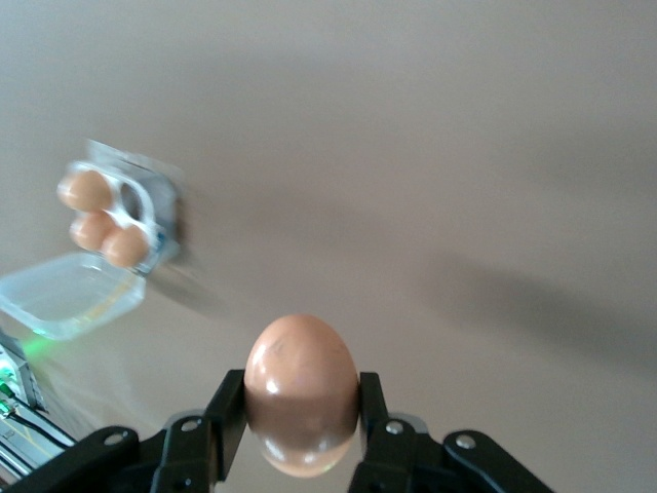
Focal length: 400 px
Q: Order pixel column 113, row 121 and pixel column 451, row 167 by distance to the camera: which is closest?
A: pixel column 451, row 167
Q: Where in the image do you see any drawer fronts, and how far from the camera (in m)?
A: drawer fronts not found
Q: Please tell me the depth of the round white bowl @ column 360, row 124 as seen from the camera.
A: can't see any round white bowl
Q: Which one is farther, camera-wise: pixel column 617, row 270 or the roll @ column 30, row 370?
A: not in frame
